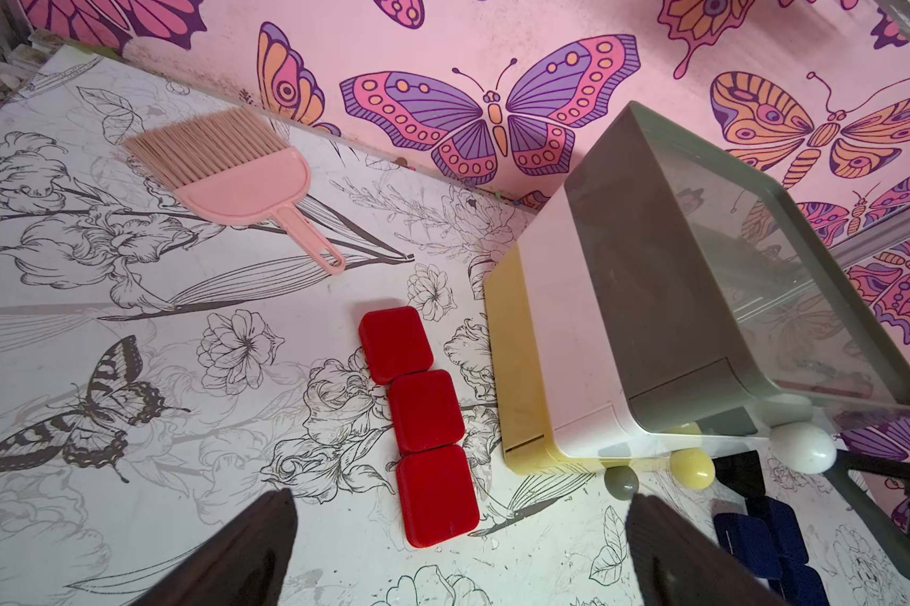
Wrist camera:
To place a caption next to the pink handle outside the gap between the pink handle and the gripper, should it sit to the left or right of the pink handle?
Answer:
left
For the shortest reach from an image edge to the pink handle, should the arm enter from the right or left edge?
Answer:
left
